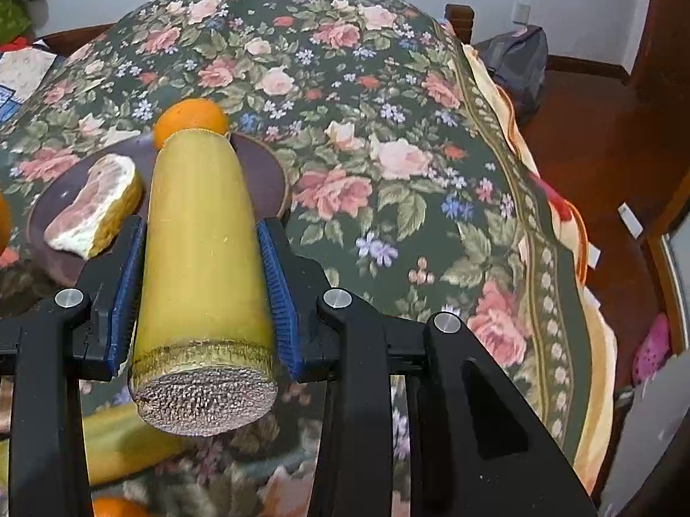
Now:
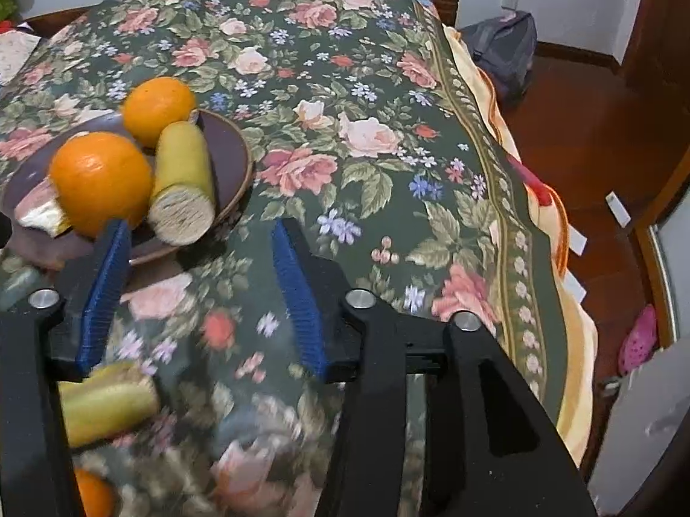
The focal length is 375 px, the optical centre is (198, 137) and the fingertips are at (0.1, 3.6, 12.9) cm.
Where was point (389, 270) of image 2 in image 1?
[425, 290]
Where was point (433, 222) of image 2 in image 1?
[465, 242]
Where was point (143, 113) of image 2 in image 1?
[176, 134]
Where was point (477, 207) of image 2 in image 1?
[506, 225]
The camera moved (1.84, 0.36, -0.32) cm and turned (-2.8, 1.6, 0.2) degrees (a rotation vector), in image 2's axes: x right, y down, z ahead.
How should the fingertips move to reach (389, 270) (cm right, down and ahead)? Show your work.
In image 1: (425, 290)
Lens distortion: too large to triangulate
Depth ≈ 19.7 cm
Right of the camera ≈ 11.6 cm
Down from the camera ≈ 8.1 cm
Offset = (right, down, depth) - fingertips = (11.6, 8.1, 19.7) - (0.1, 3.6, 12.9) = (11.5, 4.5, 6.8) cm
Between the fingers? no
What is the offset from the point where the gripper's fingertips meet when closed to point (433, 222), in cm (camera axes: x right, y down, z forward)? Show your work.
In image 1: (465, 242)
Lens distortion: too large to triangulate
Depth ≈ 21.0 cm
Right of the camera ≈ 15.7 cm
Down from the camera ≈ 5.7 cm
Offset = (right, down, depth) - fingertips = (15.7, 5.7, 21.0) - (0.1, 3.6, 12.9) = (15.6, 2.1, 8.1) cm
Between the fingers? no
